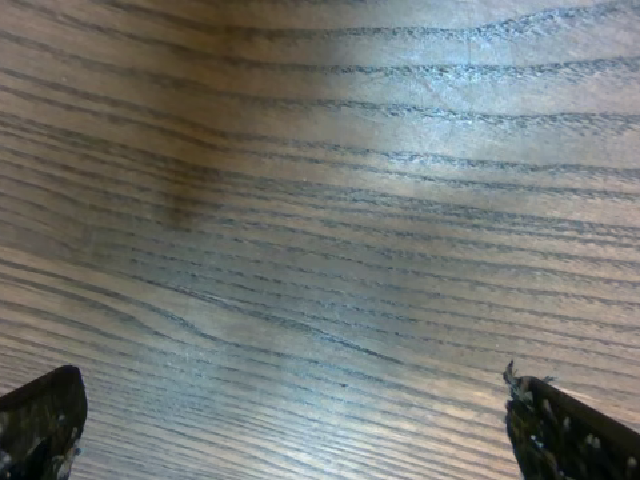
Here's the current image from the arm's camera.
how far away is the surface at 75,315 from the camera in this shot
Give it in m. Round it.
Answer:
0.14
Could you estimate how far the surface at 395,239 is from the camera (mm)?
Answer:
128
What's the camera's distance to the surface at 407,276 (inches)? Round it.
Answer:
5
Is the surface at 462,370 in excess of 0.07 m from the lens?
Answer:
yes
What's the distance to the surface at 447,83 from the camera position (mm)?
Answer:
112
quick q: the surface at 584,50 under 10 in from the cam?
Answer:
yes
